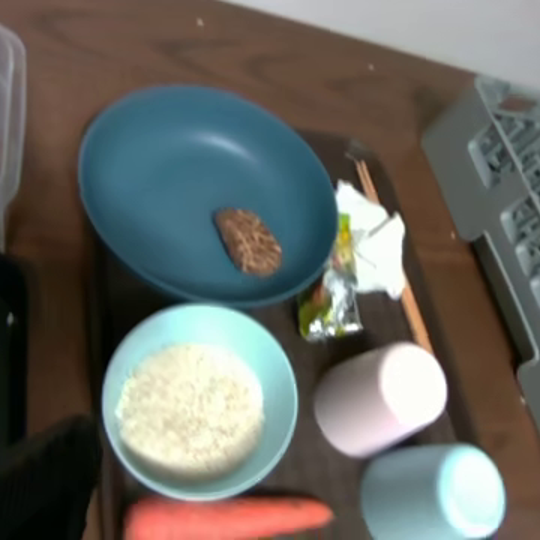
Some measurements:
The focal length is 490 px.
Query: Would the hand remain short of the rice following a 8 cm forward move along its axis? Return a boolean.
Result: True
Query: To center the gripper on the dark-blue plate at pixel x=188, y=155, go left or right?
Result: Left.
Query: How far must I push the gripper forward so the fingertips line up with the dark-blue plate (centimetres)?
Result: 35.2 cm.
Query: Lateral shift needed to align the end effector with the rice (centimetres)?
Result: Left by 9.5 cm.
